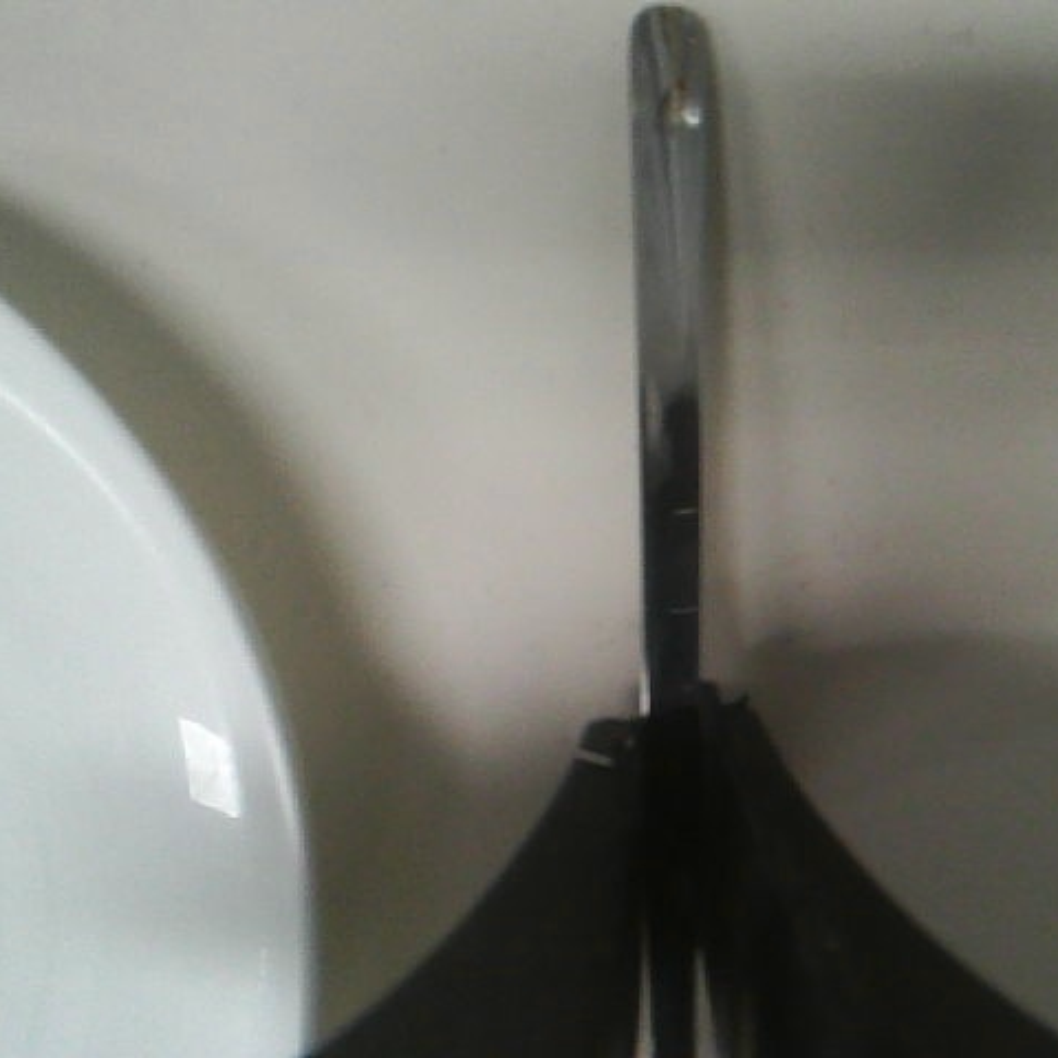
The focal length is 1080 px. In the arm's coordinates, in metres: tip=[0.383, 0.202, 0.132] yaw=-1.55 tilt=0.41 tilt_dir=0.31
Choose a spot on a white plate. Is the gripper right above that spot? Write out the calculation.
White plate: at (137, 924)
Spot straight below the gripper: (695, 779)
Offset right in the picture ≈ -0.063 m
Offset up in the picture ≈ -0.015 m
Picture right, in the arm's axes = (cos(yaw), sin(yaw)) = (cos(-1.55), sin(-1.55)) = (0.021, -1.000)
Picture up, in the arm's axes = (-sin(yaw), cos(yaw)) = (1.000, 0.021)
Move = offset right × picture right + offset up × picture up = -0.063 × (0.021, -1.000) + (-0.015) × (1.000, 0.021) = (-0.016, 0.063) m
New position = tip + move = (0.383, 0.202) + (-0.016, 0.063) = (0.367, 0.265) m
Length of the move = √((-0.016)² + 0.063²) = 0.065 m
Lined up (within 0.02 m)? 0.065 ≥ 0.02, so no
